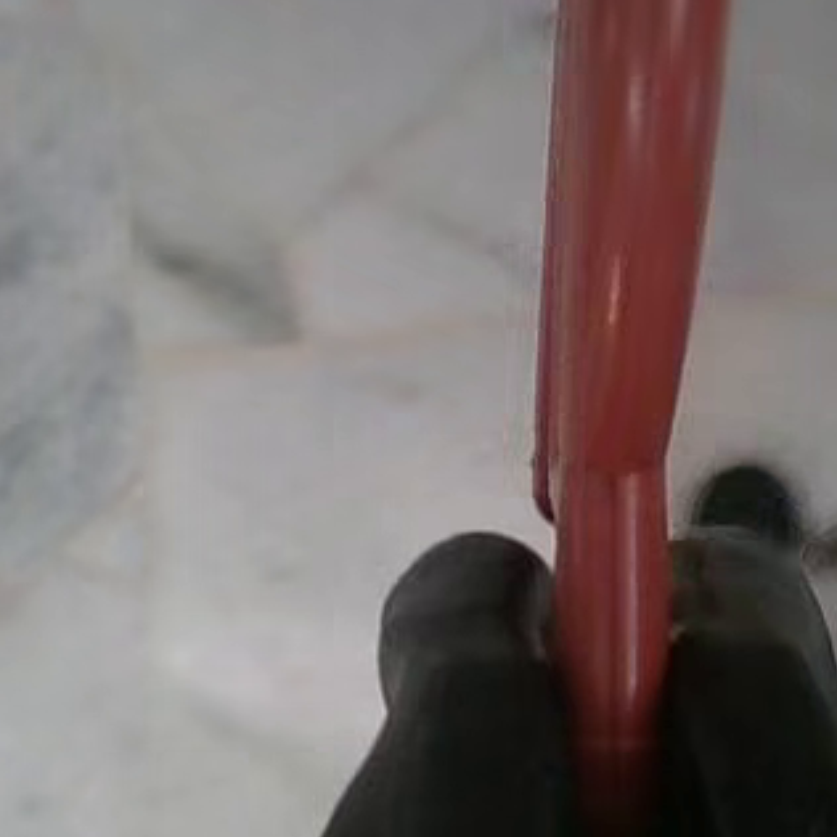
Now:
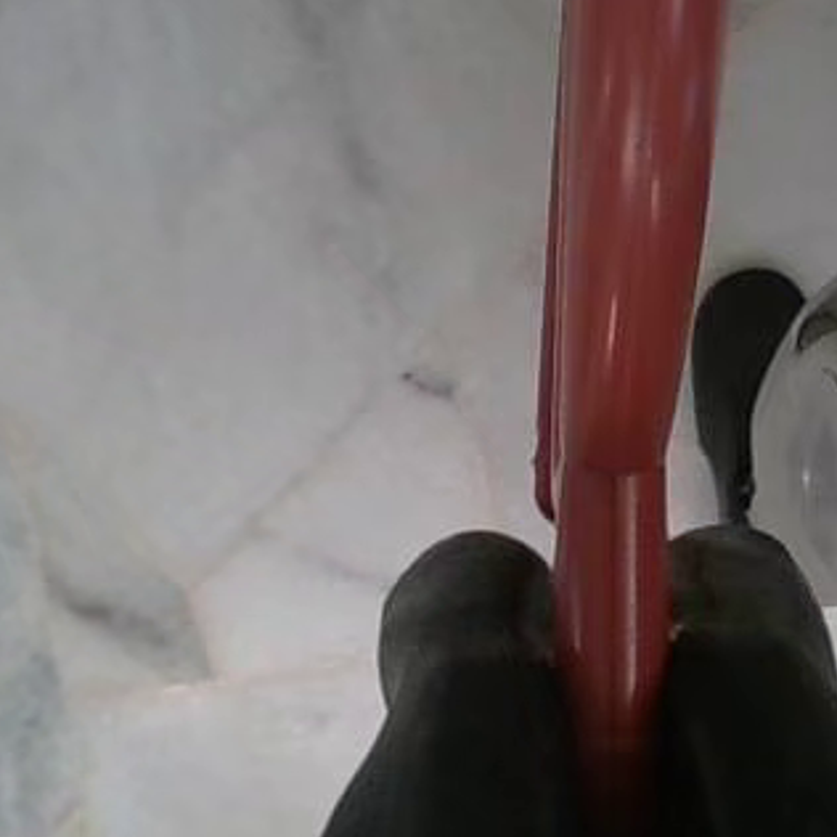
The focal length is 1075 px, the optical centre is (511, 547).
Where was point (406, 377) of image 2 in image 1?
[535, 19]
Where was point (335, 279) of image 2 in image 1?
out of view
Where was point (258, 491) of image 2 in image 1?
[364, 140]
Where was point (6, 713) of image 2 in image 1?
[74, 375]
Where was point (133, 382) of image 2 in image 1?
[246, 15]
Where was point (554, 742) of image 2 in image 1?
on the gripper
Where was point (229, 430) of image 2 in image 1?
[341, 72]
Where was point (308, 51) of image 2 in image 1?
out of view
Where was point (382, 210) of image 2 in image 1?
out of view
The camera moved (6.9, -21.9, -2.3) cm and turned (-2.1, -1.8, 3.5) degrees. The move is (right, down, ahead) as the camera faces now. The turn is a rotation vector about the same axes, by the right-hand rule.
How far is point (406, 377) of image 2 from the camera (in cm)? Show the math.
Same point in image 1: (535, 19)
Lens distortion: small
Corrected for the turn = (535, 19) rotated by (2.1, 1.8, -3.5) degrees = (535, -33)
Shift in y = -33 - 377 = -410 px
Pixels from centre = -33 - 547 = -580 px
Depth = (focal length × move down - pixels from centre × move ahead) / shift = (1075 × (-21.9) - (-580) × (-2.3)) / (-410) = (-23542.5 - 1334) / (-410) = -24876.5 / (-410) = 60.7 cm
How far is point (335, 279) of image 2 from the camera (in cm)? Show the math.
Same point in image 1: out of view, so can't triangulate
Depth by eye ≈ 59.4 cm
